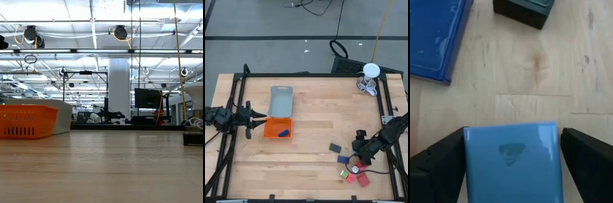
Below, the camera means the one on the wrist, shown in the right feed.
Question: How far off is the darker blue flat block at (431, 36) from the black block at (524, 12)?
A: 8.2cm B: 5.5cm
Answer: B

Question: In this photo, does the black block at (524, 12) lie less than 8cm from the point the shot was taken from?
A: Yes B: No
Answer: B

Question: Which is nearest the camera out of the light blue glossy rectangular block at (513, 164) and point (595, 111)?
A: the light blue glossy rectangular block at (513, 164) B: point (595, 111)
Answer: A

Question: How far off is point (489, 194) from whoever took this picture?
A: 7.7cm B: 11.2cm C: 5.3cm
Answer: A

Question: Please determine whether the darker blue flat block at (431, 36) is closer to the camera than point (588, 121).
A: No B: Yes
Answer: B

Question: How do point (541, 74) and point (552, 163) compare, which is closer to the camera?
A: point (552, 163) B: point (541, 74)
Answer: A

Question: What is the distance between point (536, 98) and the light blue glossy rectangular block at (513, 164), measured point to point?
A: 1.2cm B: 2.4cm C: 4.9cm
Answer: C

